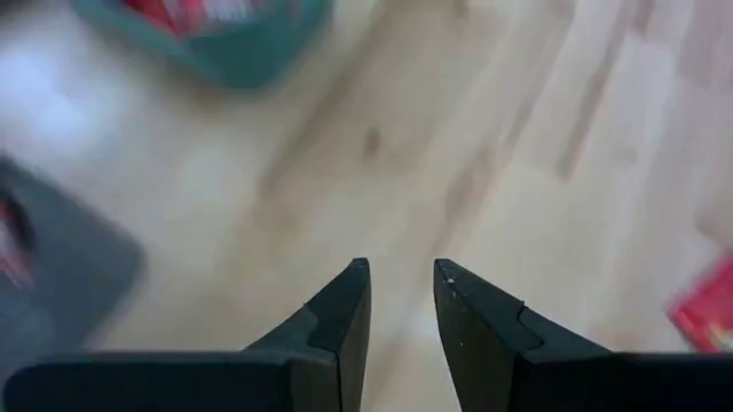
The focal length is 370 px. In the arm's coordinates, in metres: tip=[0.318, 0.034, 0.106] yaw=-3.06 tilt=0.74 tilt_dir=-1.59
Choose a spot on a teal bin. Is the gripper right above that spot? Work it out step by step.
Teal bin: pixel (243, 53)
Spot straight below the gripper: (370, 316)
Gap right in the picture ~ -0.075 m
Gap up in the picture ~ 0.132 m
Picture right, in the arm's axes = (cos(yaw), sin(yaw)) = (cos(-3.06), sin(-3.06)) = (-0.997, -0.082)
Picture up, in the arm's axes = (-sin(yaw), cos(yaw)) = (0.082, -0.997)
Move = gap right * picture right + gap up * picture up = -0.075 * (-0.997, -0.082) + 0.132 * (0.082, -0.997) = (0.086, -0.125) m
Target = tip + move = (0.318, 0.034) + (0.086, -0.125) = (0.404, -0.091) m
Distance to move = sqrt(0.086**2 + (-0.125)**2) = 0.152 m
Lined up (within 0.02 m)? 0.152 >= 0.02, so no
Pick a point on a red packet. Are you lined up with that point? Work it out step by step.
Red packet: pixel (701, 314)
Spot straight below the gripper: (370, 316)
Gap right in the picture ~ 0.200 m
Gap up in the picture ~ 0.002 m
Picture right, in the arm's axes = (cos(yaw), sin(yaw)) = (cos(-3.06), sin(-3.06)) = (-0.997, -0.082)
Picture up, in the arm's axes = (-sin(yaw), cos(yaw)) = (0.082, -0.997)
Move = gap right * picture right + gap up * picture up = 0.200 * (-0.997, -0.082) + 0.002 * (0.082, -0.997) = (-0.199, -0.018) m
Target = tip + move = (0.318, 0.034) + (-0.199, -0.018) = (0.119, 0.016) m
Distance to move = sqrt((-0.199)**2 + (-0.018)**2) = 0.200 m
Lined up (within 0.02 m)? 0.200 >= 0.02, so no
